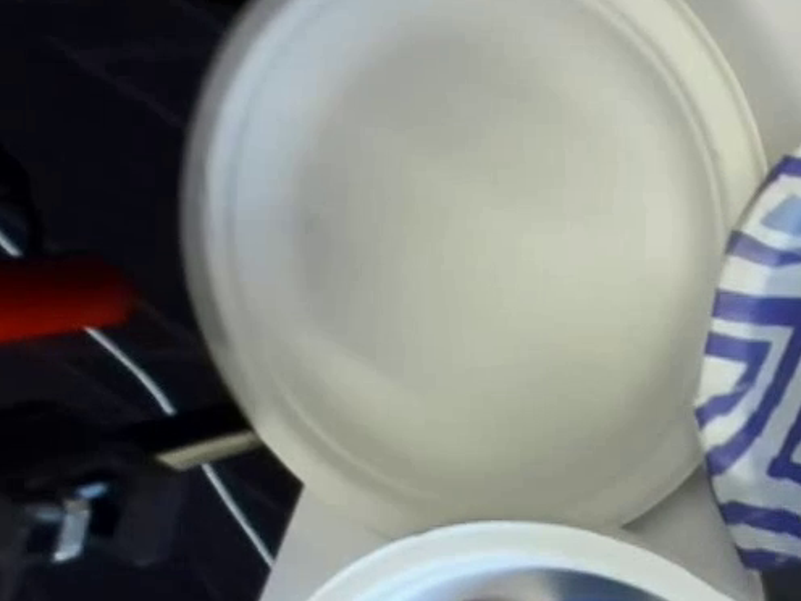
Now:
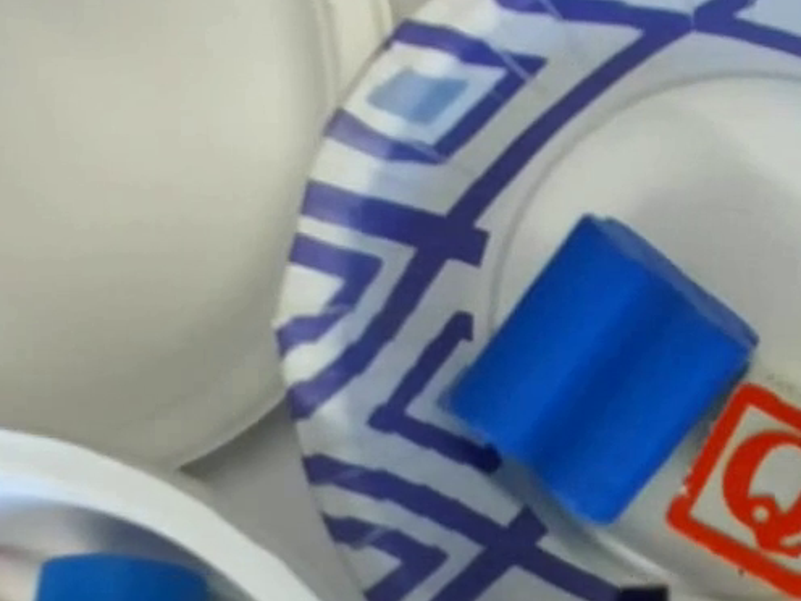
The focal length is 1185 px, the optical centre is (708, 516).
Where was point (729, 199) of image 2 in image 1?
out of view
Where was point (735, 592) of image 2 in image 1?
out of view
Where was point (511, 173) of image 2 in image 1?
out of view
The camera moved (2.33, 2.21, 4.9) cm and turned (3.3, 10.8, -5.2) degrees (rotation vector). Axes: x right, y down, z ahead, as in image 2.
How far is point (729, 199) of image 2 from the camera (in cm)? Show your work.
In image 1: out of view, so can't triangulate
Depth ≈ 21.3 cm
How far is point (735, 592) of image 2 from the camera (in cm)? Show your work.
In image 1: out of view, so can't triangulate
Depth ≈ 22.8 cm
